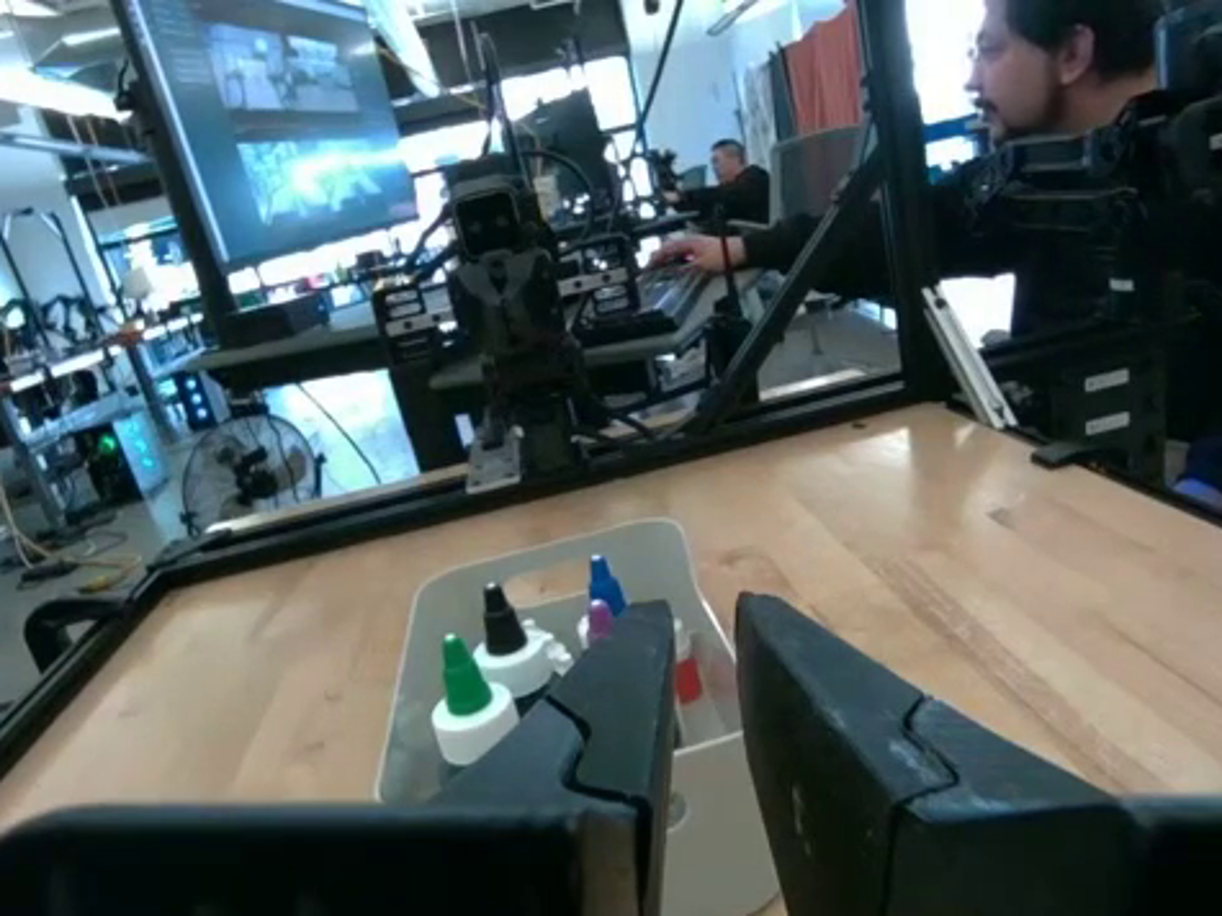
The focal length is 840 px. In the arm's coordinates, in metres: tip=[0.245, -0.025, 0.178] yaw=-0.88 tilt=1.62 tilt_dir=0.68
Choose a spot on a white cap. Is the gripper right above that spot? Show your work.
White cap: at (466, 734)
Spot straight below the gripper: below the picture
Offset right in the picture: about -0.082 m
Offset up in the picture: about 0.136 m
Picture right, in the arm's axes = (cos(yaw), sin(yaw)) = (cos(-0.88), sin(-0.88)) = (0.637, -0.771)
Picture up, in the arm's axes = (-sin(yaw), cos(yaw)) = (0.771, 0.637)
Move = offset right * picture right + offset up * picture up = -0.082 * (0.637, -0.771) + 0.136 * (0.771, 0.637) = (0.053, 0.150) m
New position = tip + move = (0.245, -0.025) + (0.053, 0.150) = (0.298, 0.125) m
Distance to move = sqrt(0.053^2 + 0.150^2) = 0.159 m
Lined up (within 0.02 m)? 0.159 >= 0.02, so no
